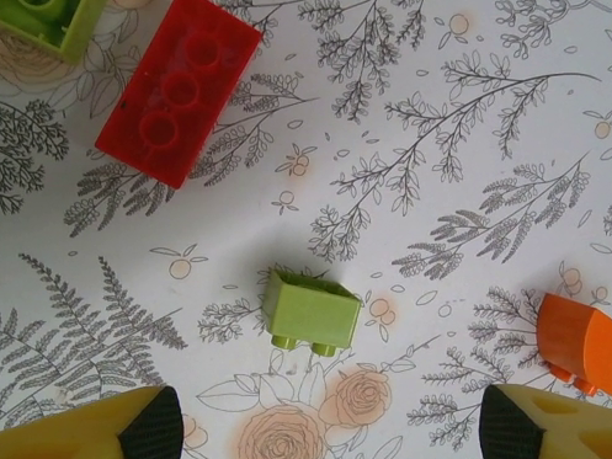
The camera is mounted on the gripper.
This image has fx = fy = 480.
Q: Camera's view: is rightward or leftward the way to push the orange lego seen at (581, 342) so it ends up touching the red lego seen at (198, 53)? Format: JSON
A: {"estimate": "leftward"}
Q: Suppose the red lego seen at (198, 53) gets towed away from the orange lego seen at (581, 342). Which side of the red lego seen at (198, 53) is at the front, right or left? Format: JSON
A: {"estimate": "left"}
Q: In standard image coordinates, where y grows downward, which of the orange lego seen at (581, 342) or the red lego seen at (198, 53) has the larger y value? Format: JSON
A: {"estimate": "the orange lego"}
